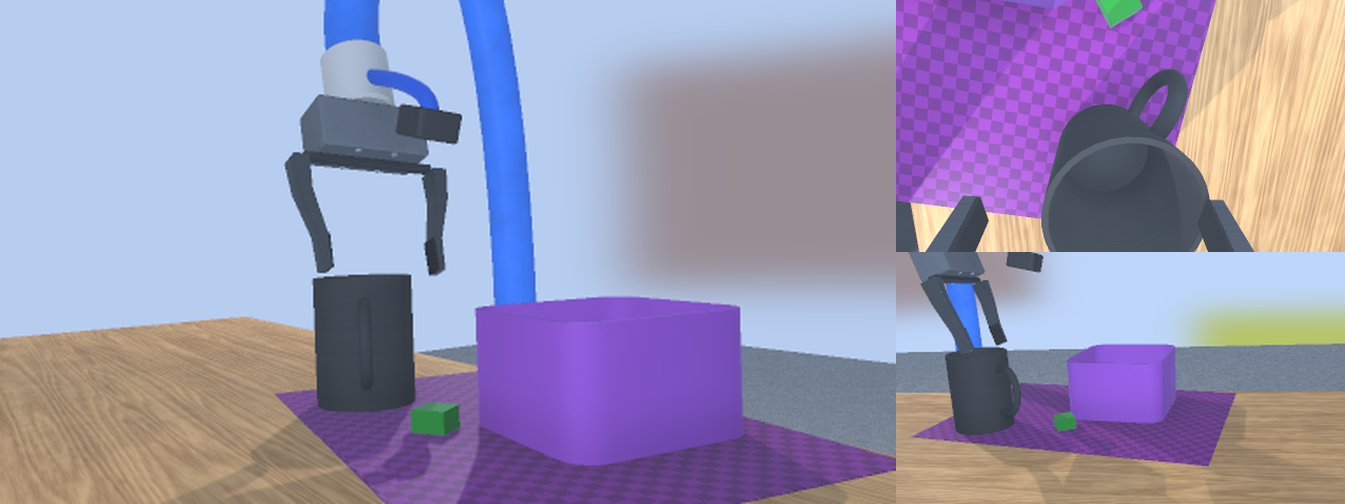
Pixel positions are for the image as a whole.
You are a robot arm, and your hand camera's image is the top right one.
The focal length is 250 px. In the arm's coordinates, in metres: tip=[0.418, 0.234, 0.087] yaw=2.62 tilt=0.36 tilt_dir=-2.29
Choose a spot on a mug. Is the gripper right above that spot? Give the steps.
Mug: pixel (1124, 193)
Going straight down, the gripper lands at: (1086, 143)
Error right in the picture ≈ 0.032 m
Error up in the picture ≈ -0.042 m
Picture right, in the arm's axes = (cos(yaw), sin(yaw)) = (cos(2.62), sin(2.62)) = (-0.867, 0.498)
Picture up, in the arm's axes = (-sin(yaw), cos(yaw)) = (-0.498, -0.867)
Move = error right * picture right + error up * picture up = 0.032 * (-0.867, 0.498) + (-0.042) * (-0.498, -0.867) = (-0.007, 0.052) m
New position = tip + move = (0.418, 0.234) + (-0.007, 0.052) = (0.411, 0.286) m
Length of the move = sqrt((-0.007)^2 + 0.052^2) = 0.052 m
Lined up (within 0.02 m)? 0.052 >= 0.02, so no
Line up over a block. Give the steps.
Block: pixel (1117, 0)
Going straight down, the gripper lands at: (1086, 143)
Error right in the picture ≈ 0.021 m
Error up in the picture ≈ 0.109 m
Picture right, in the arm's axes = (cos(yaw), sin(yaw)) = (cos(2.62), sin(2.62)) = (-0.867, 0.498)
Picture up, in the arm's axes = (-sin(yaw), cos(yaw)) = (-0.498, -0.867)
Move = error right * picture right + error up * picture up = 0.021 * (-0.867, 0.498) + 0.109 * (-0.498, -0.867) = (-0.072, -0.084) m
New position = tip + move = (0.418, 0.234) + (-0.072, -0.084) = (0.346, 0.150) m
Length of the move = sqrt((-0.072)^2 + (-0.084)^2) = 0.111 m
Lined up already (within 0.02 m)? 0.111 >= 0.02, so no
